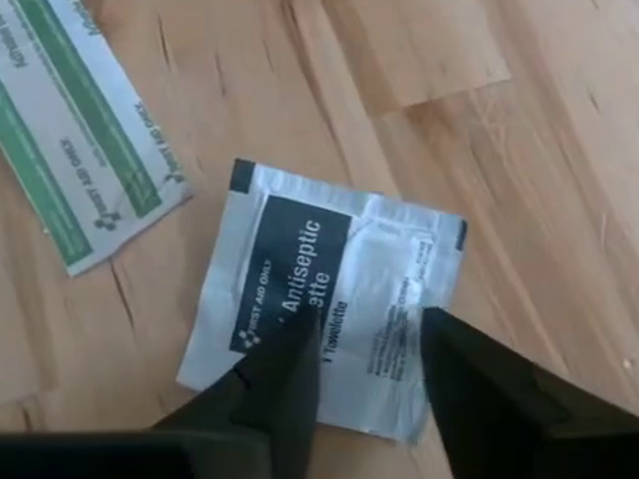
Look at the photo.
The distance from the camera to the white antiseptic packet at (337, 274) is 87 mm.
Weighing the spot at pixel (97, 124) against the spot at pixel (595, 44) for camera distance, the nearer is the spot at pixel (97, 124).
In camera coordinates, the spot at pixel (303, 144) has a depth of 96 mm.
